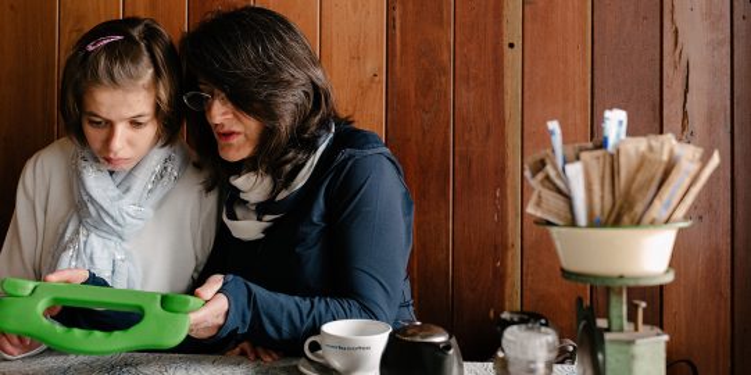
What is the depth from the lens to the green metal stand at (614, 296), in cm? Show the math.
Opposite edges: (562, 277), (675, 276)
Actual size across the line of sight ≈ 12.4 cm
Size in the image = √((675 - 562)² + (277 - 276)²) = 113 px
Focal length ≈ 670 px
Depth = focal length × actual size / size in the image = 670 × 12.4 / 113 = 73.5 cm
